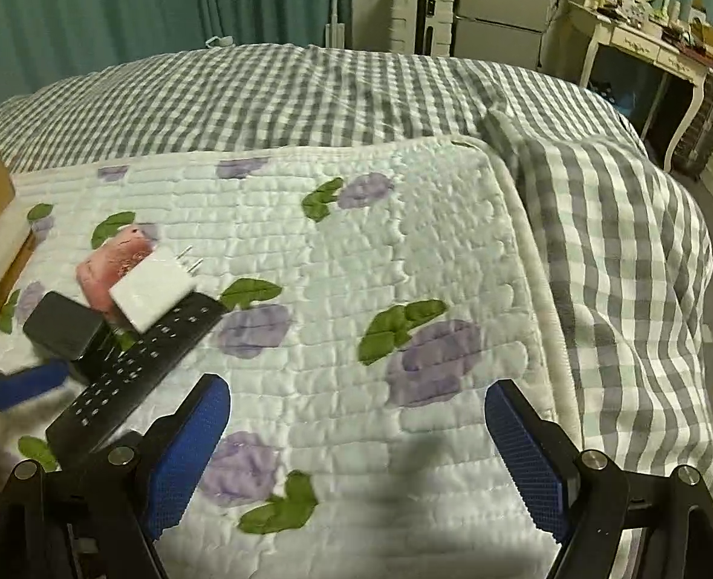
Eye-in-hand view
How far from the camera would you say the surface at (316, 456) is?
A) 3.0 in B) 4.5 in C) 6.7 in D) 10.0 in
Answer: C)
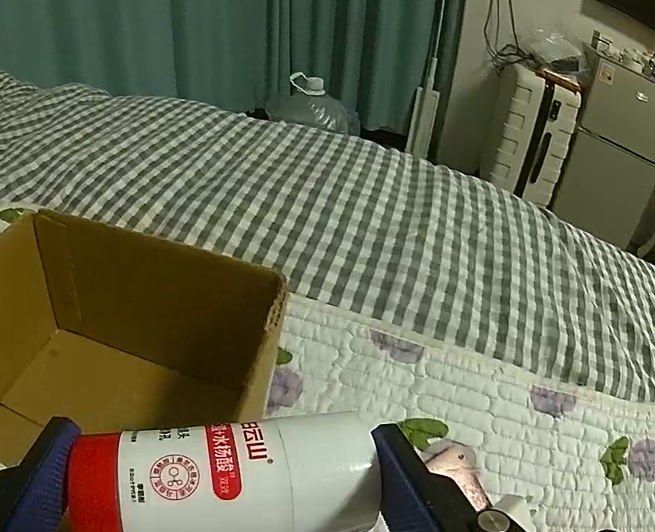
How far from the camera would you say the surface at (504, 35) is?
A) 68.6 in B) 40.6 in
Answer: A)
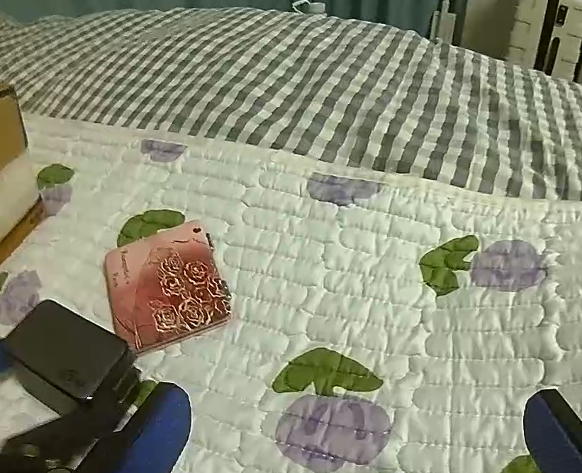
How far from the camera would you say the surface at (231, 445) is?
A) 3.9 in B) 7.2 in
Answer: B)
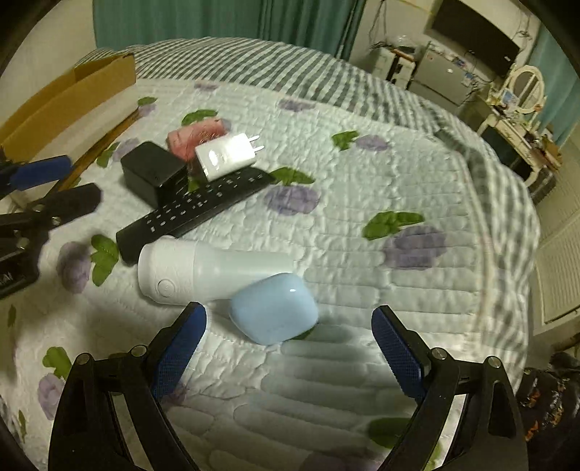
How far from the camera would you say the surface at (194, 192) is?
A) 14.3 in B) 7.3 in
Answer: B)
